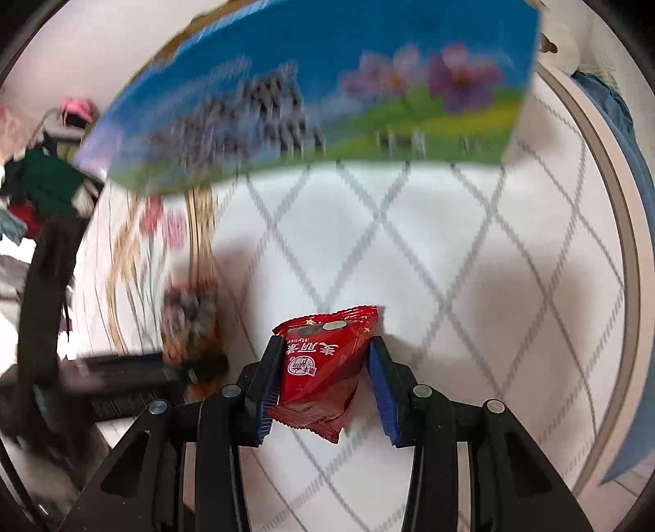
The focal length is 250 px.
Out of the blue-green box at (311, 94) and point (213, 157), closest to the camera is the blue-green box at (311, 94).
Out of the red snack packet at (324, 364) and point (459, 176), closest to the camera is the red snack packet at (324, 364).
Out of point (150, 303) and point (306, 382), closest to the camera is point (306, 382).
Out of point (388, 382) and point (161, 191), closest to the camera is point (388, 382).
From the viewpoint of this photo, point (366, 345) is 11.1 cm away.
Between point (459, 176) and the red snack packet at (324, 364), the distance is 12.1 cm.
